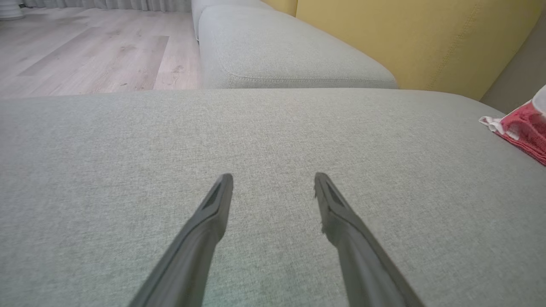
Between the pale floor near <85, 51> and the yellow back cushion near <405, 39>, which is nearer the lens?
the yellow back cushion
